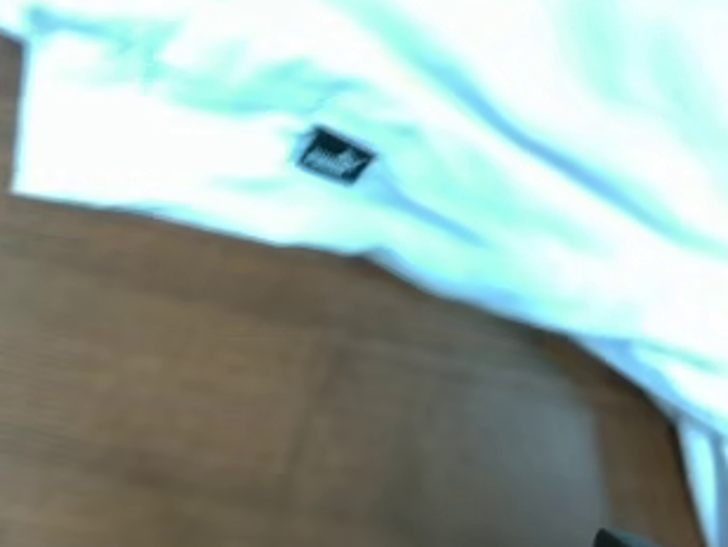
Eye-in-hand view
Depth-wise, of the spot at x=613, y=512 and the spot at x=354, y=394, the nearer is the spot at x=354, y=394.
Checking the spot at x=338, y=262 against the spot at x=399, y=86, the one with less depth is the spot at x=399, y=86.
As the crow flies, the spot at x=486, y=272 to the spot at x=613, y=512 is 10.0 cm.
